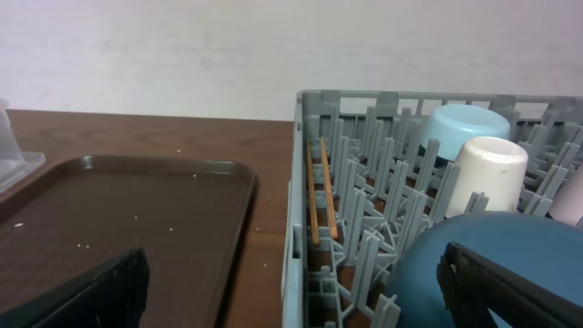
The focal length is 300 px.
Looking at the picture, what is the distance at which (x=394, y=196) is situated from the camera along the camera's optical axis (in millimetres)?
321

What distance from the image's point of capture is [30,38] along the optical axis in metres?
0.588

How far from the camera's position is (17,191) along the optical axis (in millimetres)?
377

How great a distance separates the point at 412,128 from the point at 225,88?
0.364 meters

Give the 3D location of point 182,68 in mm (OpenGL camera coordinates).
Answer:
(-212, 188, -589)

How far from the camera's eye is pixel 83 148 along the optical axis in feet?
1.681

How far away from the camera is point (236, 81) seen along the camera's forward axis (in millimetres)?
593

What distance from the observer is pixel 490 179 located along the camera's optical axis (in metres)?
0.287

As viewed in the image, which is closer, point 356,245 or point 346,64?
point 356,245

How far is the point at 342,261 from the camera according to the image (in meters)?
0.288

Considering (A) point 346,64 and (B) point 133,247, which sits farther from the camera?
(A) point 346,64

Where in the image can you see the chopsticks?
[329,197]

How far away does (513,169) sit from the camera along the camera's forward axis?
10.96 inches

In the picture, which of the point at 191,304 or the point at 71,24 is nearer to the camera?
the point at 191,304

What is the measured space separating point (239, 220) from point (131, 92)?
1.456 feet

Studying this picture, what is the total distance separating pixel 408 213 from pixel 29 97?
810mm

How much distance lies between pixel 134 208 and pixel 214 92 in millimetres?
314

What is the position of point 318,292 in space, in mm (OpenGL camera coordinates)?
(26, -113, -256)
